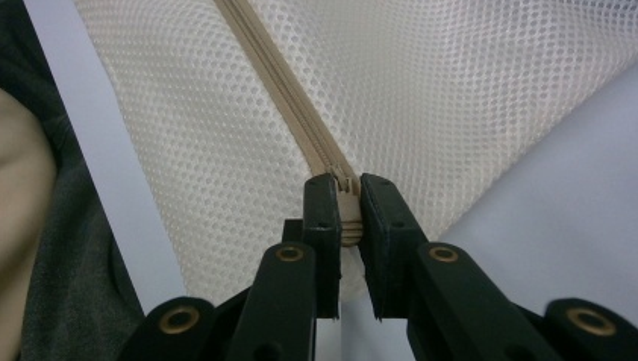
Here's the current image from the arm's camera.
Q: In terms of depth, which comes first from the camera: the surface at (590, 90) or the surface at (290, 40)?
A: surface at (290, 40)
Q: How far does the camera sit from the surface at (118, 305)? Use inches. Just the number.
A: 7.4
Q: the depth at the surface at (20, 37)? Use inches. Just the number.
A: 11.6
